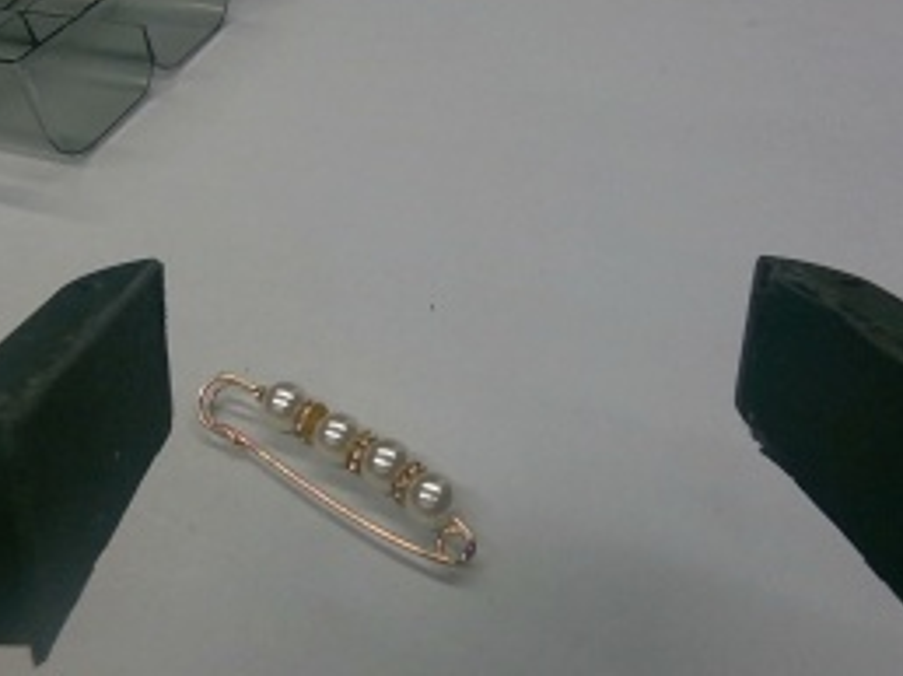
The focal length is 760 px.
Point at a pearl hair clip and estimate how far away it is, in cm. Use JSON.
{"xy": [372, 457], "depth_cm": 16.8}
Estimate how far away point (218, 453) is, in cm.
18.1
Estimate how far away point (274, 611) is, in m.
0.153
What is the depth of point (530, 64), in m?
0.292
